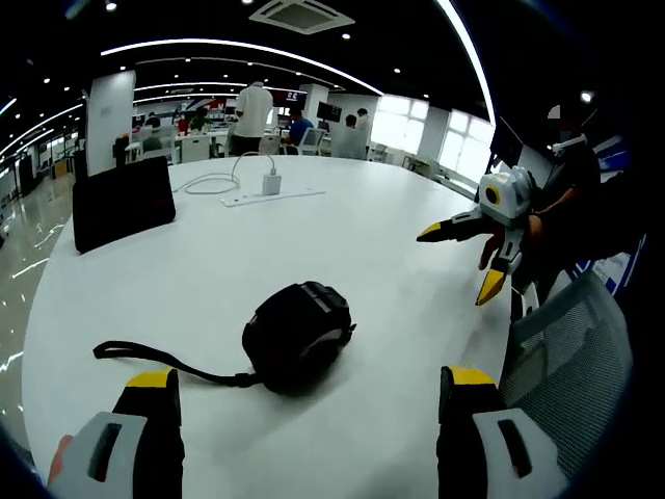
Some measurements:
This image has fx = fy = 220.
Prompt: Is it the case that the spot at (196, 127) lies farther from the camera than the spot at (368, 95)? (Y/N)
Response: N.

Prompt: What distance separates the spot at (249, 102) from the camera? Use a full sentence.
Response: From the lens, the spot at (249, 102) is about 228 centimeters away.

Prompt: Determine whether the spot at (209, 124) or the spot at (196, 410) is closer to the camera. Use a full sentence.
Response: For the spot at (209, 124) versus the spot at (196, 410), closer to the camera is the spot at (196, 410).

